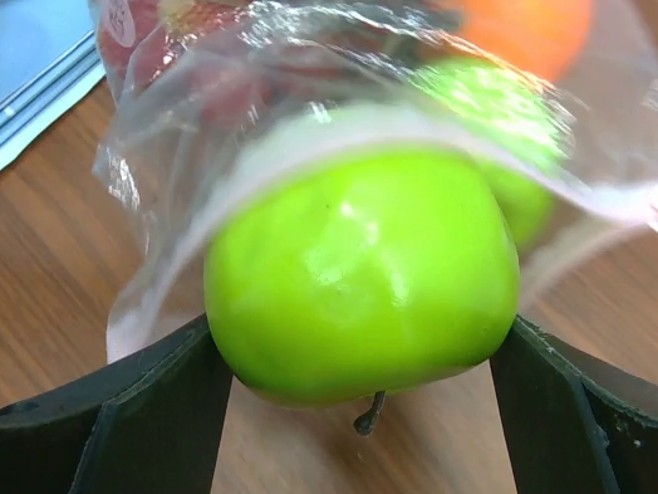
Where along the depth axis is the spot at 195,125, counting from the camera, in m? It's 0.152m away.
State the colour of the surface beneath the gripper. The surface is brown.
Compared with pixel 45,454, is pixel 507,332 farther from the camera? yes
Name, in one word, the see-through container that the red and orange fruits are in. Bag
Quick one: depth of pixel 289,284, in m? 0.105m.
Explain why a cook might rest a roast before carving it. Resting a roast lets the juices settle so the meat stays moist when it is cut.
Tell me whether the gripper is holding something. Yes, the gripper is holding a piece of fruit.
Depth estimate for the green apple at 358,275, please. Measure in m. Its depth is about 0.103m.
